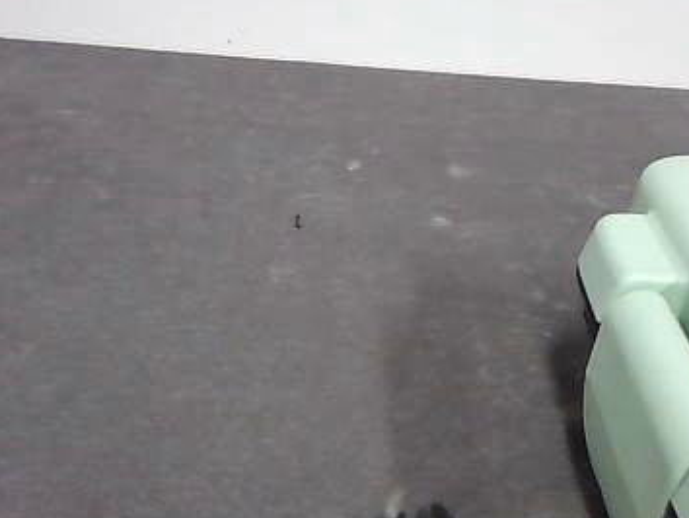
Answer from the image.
Judging by eye, the spot at <94, 384> is 13.3 inches from the camera.
Judging by eye, the spot at <100, 88> is 24.4 inches from the camera.
Judging by eye, the spot at <90, 201> is 18.6 inches from the camera.
Judging by eye, the spot at <645, 164> is 22.1 inches from the camera.
